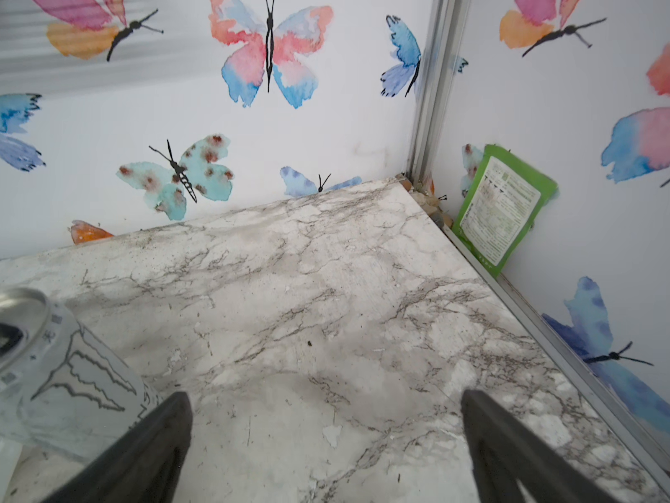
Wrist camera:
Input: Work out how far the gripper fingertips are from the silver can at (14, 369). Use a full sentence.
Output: The straight-line distance between the gripper tips and the silver can at (14, 369) is 14.2 centimeters.
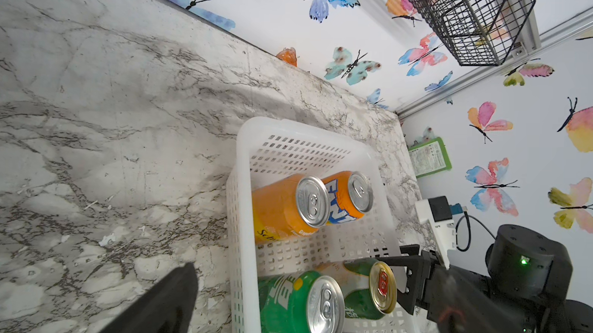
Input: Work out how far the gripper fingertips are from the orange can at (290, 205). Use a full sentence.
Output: The straight-line distance between the gripper tips and the orange can at (290, 205) is 16.5 centimeters.
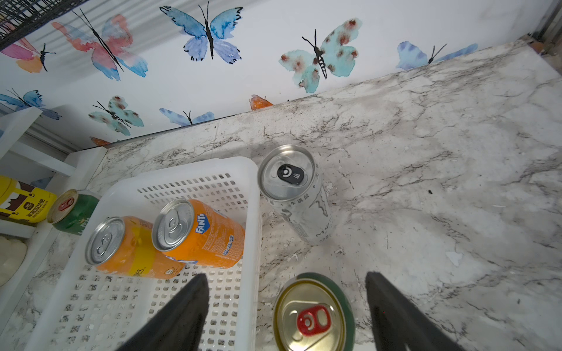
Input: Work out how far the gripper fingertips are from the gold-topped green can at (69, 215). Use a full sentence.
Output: The straight-line distance between the gripper tips and the gold-topped green can at (69, 215) is 37.6 centimeters.
